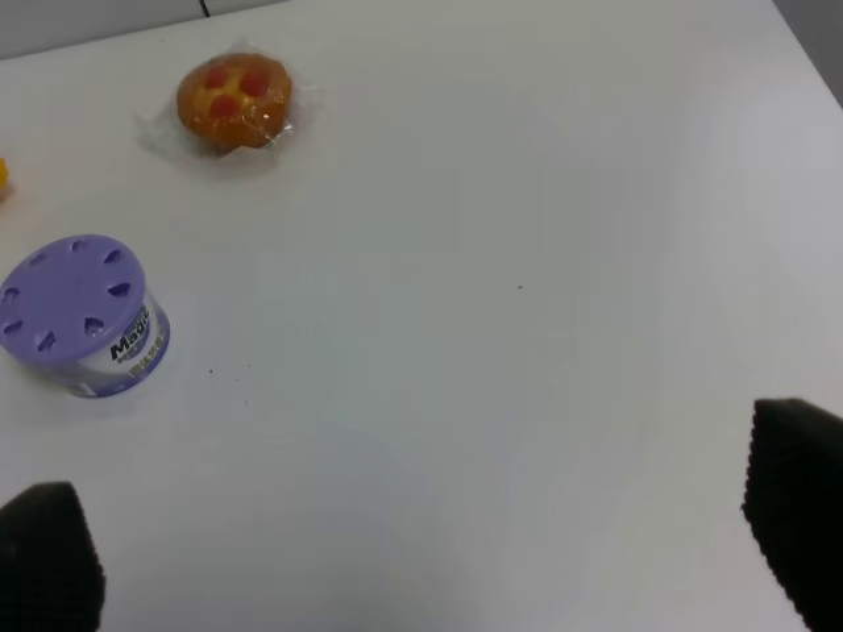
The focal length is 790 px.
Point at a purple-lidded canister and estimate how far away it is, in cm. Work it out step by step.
Location: (81, 317)
Edge pixels: (42, 247), (115, 393)
Apparent size = sqrt((115 - 42)^2 + (393 - 247)^2) = 163 px
Real size ≈ 8.7 cm
Distance = focal length * real size / apparent size = 790 * 8.7 / 163 = 42.2 cm
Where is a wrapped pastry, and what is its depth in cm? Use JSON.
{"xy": [235, 100], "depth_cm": 52.4}
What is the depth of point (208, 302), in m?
0.469
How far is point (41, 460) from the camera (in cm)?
41.9
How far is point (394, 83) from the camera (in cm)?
56.6
